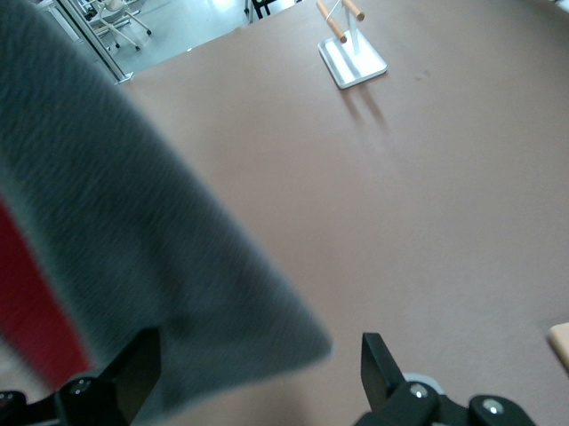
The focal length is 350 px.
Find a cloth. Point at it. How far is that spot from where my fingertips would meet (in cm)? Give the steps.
Where the fingertips would meet: pixel (264, 339), depth ~ 16.4 cm
Cloth: pixel (137, 248), depth ~ 13.7 cm
Forward = object depth - fingertip depth = 13.7 - 16.4 = -2.7 cm
Right of the fingertips ~ -4.9 cm
Down from the fingertips ~ -4.6 cm
Distance = sqrt(forward**2 + right**2 + down**2) = sqrt((-2.7)**2 + (-4.9)**2 + (-4.6)**2) = 7.2 cm
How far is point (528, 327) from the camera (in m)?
0.338
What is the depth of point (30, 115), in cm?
10.9
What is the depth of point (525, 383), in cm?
30.9
